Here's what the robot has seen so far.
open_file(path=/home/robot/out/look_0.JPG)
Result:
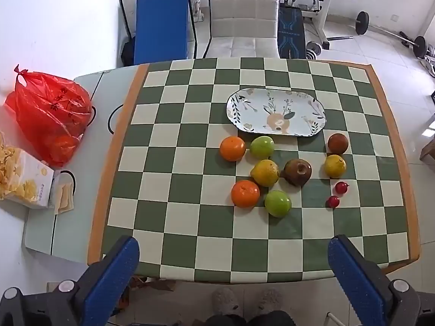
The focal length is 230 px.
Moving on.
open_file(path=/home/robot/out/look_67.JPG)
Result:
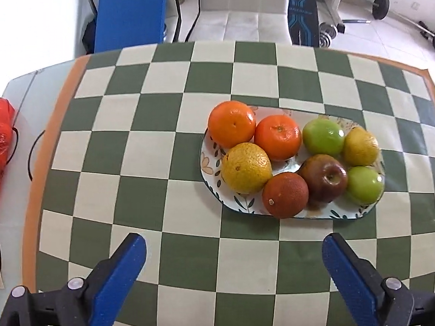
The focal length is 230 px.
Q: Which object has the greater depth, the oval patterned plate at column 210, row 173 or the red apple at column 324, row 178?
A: The oval patterned plate
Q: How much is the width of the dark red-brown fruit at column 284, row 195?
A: 53 mm
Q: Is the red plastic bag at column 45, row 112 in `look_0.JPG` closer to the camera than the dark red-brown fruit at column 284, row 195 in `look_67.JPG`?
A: No
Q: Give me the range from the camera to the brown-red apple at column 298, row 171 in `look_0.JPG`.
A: 493 mm
